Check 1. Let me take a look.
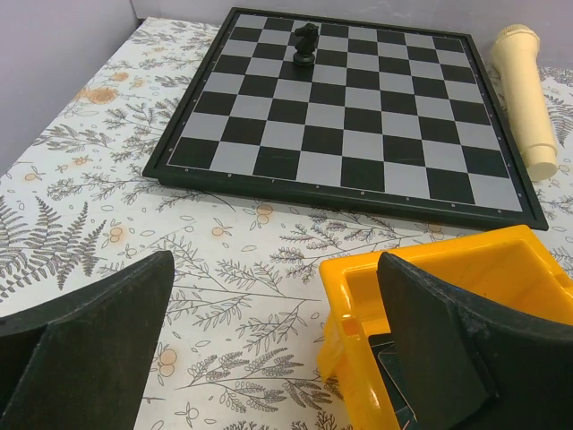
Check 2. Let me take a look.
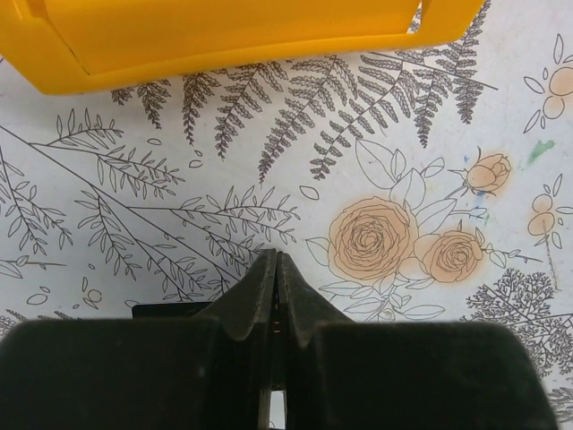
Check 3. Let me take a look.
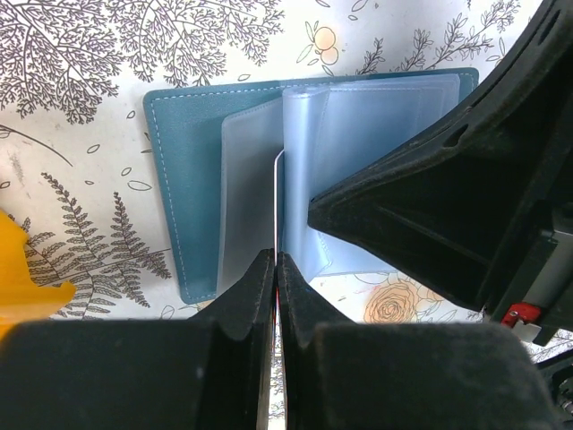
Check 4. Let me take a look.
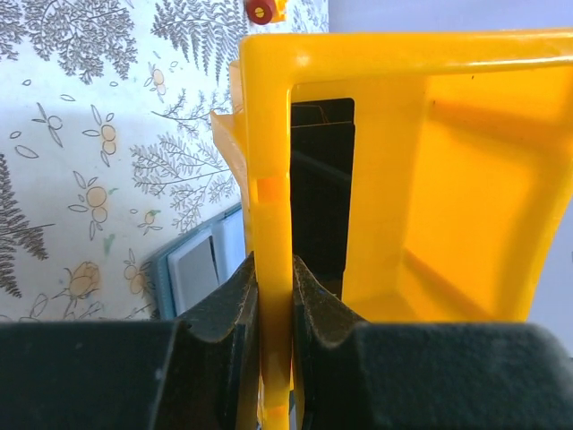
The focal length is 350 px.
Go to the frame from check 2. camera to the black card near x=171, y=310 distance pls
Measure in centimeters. 15.3
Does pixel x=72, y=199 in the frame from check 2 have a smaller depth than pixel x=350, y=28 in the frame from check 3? Yep
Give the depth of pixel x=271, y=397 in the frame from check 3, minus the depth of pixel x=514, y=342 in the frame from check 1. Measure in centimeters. 4.7
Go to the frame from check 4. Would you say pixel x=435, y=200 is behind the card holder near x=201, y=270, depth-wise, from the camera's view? Nope
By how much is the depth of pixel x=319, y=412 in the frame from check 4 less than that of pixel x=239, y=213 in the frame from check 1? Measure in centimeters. 22.2
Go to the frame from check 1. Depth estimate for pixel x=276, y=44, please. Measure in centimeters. 41.2
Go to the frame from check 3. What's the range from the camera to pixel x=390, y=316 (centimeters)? 23.0
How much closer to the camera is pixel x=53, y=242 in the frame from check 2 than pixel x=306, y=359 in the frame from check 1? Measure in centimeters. 7.8
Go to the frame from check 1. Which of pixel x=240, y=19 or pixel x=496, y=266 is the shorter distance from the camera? pixel x=496, y=266
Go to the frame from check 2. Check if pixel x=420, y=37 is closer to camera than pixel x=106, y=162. Yep
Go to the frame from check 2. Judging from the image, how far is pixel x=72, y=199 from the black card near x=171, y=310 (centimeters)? 6.1
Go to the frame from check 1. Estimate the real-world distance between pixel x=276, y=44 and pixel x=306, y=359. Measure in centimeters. 35.3
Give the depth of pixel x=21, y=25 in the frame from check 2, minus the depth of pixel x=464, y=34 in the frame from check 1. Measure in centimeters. -37.4
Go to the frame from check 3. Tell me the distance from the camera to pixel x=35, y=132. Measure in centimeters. 13.8
